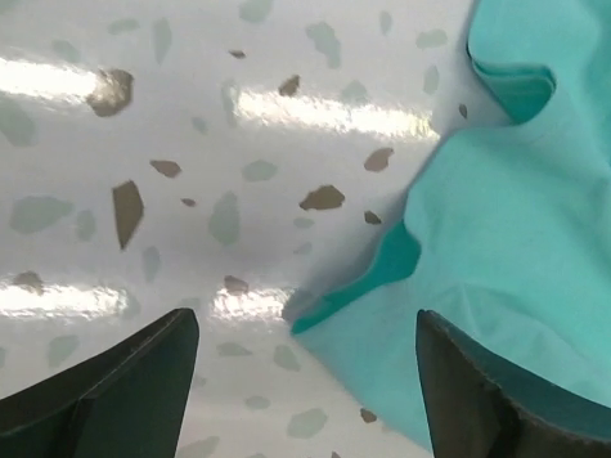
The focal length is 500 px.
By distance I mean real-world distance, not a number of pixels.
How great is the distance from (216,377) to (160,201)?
3.15 inches

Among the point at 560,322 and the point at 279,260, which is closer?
the point at 279,260

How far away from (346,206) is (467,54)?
8.4 cm

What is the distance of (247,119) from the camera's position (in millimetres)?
200

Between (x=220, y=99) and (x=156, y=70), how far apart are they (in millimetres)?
25

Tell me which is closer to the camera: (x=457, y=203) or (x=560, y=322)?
(x=457, y=203)

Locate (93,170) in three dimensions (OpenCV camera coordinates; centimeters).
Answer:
(-8.0, -2.2, 19.3)

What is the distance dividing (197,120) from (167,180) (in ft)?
0.086

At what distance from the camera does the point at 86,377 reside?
9.4cm

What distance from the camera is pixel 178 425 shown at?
5.09 inches

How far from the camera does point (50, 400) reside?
0.083 m

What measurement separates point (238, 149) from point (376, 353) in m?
0.110

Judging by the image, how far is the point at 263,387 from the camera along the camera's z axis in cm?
22.5

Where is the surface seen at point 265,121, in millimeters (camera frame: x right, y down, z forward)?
(-16, -43, 202)

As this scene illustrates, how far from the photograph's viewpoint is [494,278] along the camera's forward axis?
23.7 centimetres

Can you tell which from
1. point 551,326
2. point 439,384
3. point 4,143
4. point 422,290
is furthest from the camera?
point 551,326

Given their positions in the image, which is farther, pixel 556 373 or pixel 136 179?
pixel 556 373

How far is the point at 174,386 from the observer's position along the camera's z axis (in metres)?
0.126

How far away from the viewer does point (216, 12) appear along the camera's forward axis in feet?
0.624

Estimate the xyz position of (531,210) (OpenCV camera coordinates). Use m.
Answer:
(0.108, -0.009, 0.234)

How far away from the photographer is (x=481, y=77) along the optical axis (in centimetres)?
21.2

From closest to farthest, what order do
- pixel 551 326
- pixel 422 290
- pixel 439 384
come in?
pixel 439 384 < pixel 422 290 < pixel 551 326

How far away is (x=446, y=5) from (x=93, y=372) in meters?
0.191
